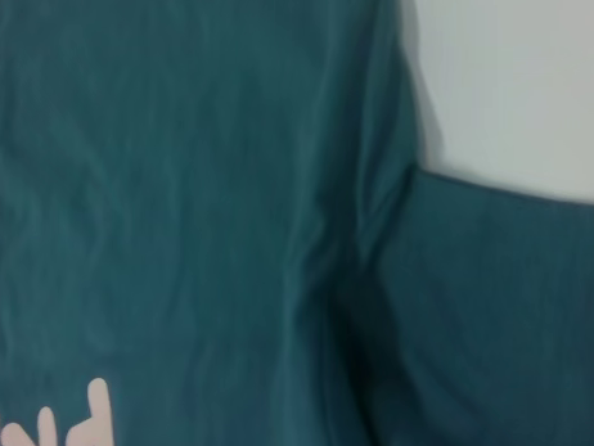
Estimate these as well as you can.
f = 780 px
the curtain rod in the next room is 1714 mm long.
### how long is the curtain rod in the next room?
the curtain rod is 1714 mm long.

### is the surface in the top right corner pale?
yes, the surface up there is a pale whitish grey.

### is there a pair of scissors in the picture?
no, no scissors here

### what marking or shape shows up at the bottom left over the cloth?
there's a pale shape with rounded, finger-like bits sticking up.

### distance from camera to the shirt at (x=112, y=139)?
39.1 cm.

